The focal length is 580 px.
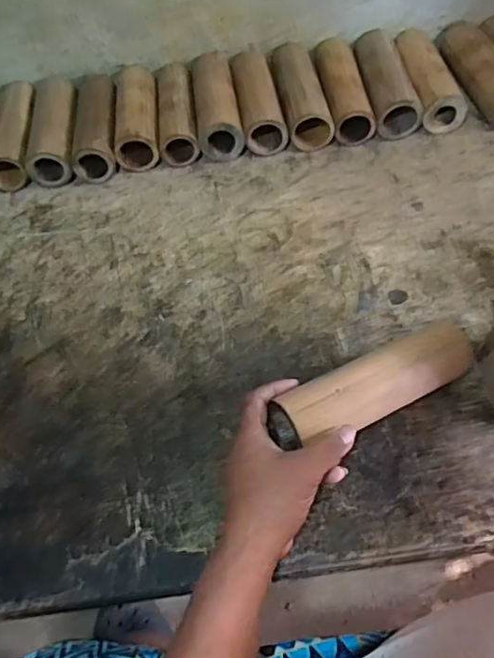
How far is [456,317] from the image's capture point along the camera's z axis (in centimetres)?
58.9

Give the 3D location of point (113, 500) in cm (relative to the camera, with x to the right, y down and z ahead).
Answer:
(-11.8, 15.2, 51.0)

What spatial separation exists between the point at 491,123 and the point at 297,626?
768mm

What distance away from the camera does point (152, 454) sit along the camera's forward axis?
1.751 feet

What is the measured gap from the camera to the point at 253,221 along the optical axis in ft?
2.263

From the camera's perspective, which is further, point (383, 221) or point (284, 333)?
point (383, 221)

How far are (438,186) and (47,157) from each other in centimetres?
48.3

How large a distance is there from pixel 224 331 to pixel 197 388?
7.0 cm

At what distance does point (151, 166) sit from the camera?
2.469 ft

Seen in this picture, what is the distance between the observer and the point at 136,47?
0.794m

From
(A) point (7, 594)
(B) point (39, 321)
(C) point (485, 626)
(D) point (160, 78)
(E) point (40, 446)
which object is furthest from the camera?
(D) point (160, 78)

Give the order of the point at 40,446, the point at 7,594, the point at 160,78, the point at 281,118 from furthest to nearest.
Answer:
the point at 160,78 → the point at 281,118 → the point at 40,446 → the point at 7,594

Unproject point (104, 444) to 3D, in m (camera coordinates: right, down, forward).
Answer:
(-0.133, 0.108, 0.538)

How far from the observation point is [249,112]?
736mm

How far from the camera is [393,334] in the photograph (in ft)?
1.901

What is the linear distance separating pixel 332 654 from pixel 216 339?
30.0 cm

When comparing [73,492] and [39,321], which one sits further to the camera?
[39,321]

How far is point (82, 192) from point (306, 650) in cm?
57.5

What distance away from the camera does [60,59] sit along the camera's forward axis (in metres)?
0.807

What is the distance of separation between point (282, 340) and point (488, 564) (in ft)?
2.027

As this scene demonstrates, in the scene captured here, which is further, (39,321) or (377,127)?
(377,127)

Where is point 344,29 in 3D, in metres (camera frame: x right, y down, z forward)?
(0.137, -0.423, 0.822)

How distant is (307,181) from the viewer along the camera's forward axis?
729 mm
